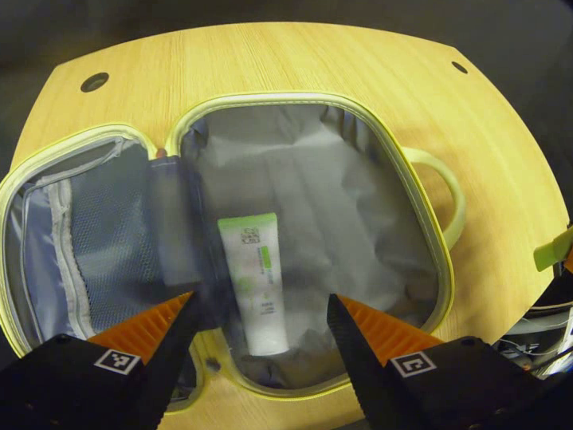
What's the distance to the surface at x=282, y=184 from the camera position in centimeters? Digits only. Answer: 27.3
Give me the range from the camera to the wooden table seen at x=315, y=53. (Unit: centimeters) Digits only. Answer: 39.3
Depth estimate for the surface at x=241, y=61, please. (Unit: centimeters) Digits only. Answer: 36.0
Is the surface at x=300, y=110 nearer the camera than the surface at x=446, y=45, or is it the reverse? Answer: surface at x=300, y=110
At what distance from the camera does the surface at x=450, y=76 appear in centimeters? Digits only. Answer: 46.7
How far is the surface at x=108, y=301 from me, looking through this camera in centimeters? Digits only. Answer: 17.2
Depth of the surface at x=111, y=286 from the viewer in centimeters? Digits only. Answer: 17.7
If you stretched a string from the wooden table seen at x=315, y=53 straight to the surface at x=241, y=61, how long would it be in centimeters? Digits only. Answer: 15.0
